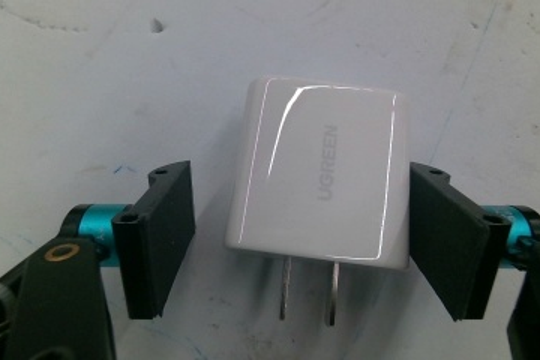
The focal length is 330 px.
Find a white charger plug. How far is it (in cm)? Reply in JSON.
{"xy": [320, 209], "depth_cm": 8.1}
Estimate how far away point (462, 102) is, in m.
0.122
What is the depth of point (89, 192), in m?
0.107
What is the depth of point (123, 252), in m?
0.065
